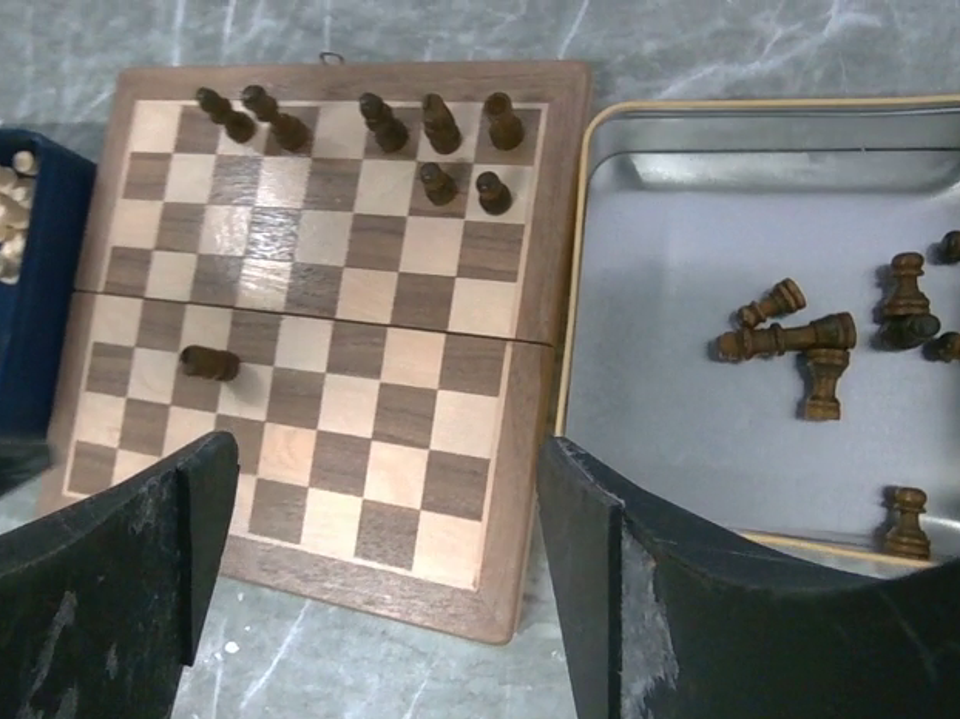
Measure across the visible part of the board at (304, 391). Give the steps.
Actual size ~ 28.5 cm
Edges: (274, 586), (356, 65)
Size in pixels = sqrt((356 - 274)**2 + (586 - 65)**2) = 527 px
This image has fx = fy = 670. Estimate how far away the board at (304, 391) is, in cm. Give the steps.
Depth = focal length * actual size / size in pixels = 670 * 28.5 / 527 = 36.2 cm
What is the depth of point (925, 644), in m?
0.04
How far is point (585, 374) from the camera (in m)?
0.34
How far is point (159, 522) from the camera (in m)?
0.11
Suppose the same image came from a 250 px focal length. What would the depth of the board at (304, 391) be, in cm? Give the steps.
Depth = focal length * actual size / size in pixels = 250 * 28.5 / 527 = 13.5 cm
